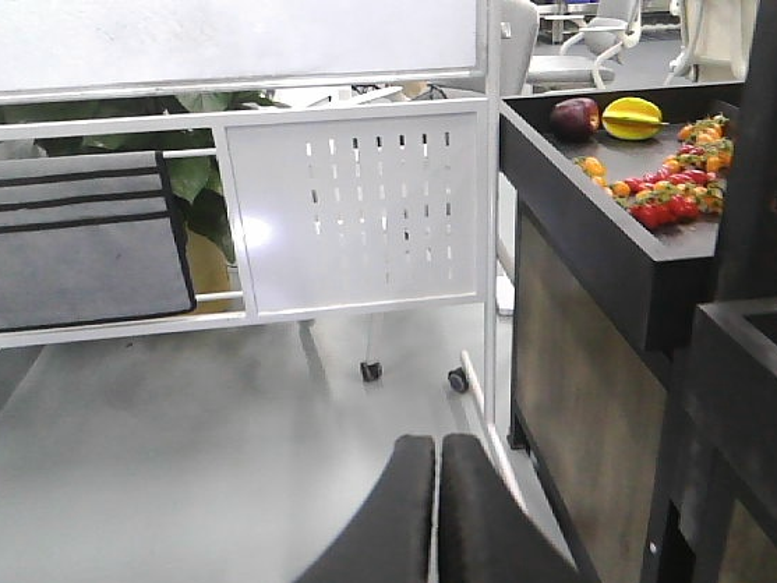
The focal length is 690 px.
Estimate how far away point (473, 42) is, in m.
1.142
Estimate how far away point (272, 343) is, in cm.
204.0
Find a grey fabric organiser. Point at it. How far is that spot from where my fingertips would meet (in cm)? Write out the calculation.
Where the fingertips would meet: pixel (438, 485), depth ≈ 12.0 cm
Grey fabric organiser: pixel (87, 226), depth ≈ 117.1 cm
Forward = object depth - fingertip depth = 117.1 - 12.0 = 105.1 cm
Right of the fingertips ≈ -59.1 cm
Down from the fingertips ≈ -17.7 cm
Total distance = √(forward² + right² + down²) = √(105.1² + (-59.1)² + (-17.7)²) = 121.9 cm
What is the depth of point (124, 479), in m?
1.533
